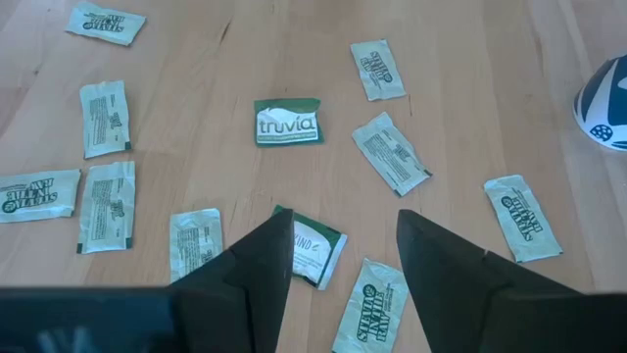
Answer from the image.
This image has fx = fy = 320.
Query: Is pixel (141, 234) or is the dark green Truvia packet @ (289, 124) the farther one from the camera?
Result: Farther: the dark green Truvia packet @ (289, 124)
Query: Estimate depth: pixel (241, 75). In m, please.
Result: About 0.263 meters.
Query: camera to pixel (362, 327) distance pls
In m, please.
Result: 0.193 meters from the camera.
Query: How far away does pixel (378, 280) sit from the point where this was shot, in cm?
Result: I'd say 20.5 centimeters.
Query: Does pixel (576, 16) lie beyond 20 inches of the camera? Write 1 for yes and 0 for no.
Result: 0
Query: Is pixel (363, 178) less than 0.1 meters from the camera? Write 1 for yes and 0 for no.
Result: 0
